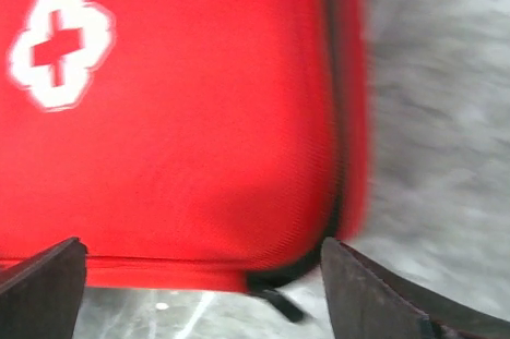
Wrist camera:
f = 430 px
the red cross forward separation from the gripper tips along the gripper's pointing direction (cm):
10.4
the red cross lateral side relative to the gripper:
left
